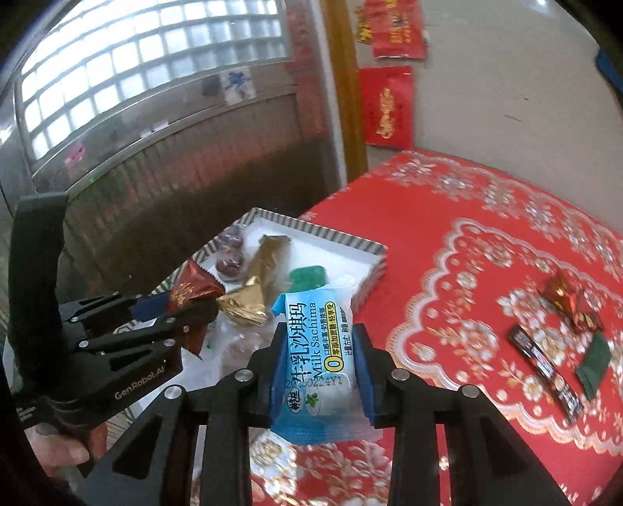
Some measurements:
Which of the point at (348, 303) and the point at (484, 298) is at the greater distance from the camera? Format: JSON
Answer: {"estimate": "point at (484, 298)"}
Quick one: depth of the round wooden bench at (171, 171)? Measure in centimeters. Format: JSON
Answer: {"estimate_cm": null}
At which pixel can you see the blue-and-white sachima pack, and how far away, in centimeters? Format: JSON
Answer: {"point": [317, 358], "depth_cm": 10.1}
Would the point at (422, 345) be more than 10 cm from the camera in this shot? Format: JSON
Answer: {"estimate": true}
